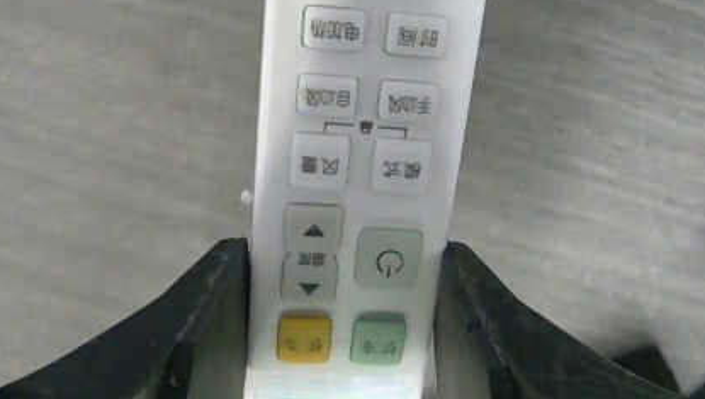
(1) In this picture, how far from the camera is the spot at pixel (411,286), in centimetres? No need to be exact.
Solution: Its depth is about 13 centimetres.
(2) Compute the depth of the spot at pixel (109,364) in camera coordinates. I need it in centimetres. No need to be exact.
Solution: 9 centimetres, roughly.
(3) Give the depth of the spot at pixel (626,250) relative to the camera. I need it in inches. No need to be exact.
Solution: 7 inches, roughly.
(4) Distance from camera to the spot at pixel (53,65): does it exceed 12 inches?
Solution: No
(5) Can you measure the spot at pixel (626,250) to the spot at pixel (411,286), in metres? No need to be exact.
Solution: roughly 0.07 metres
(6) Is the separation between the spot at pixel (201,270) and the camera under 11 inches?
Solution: Yes
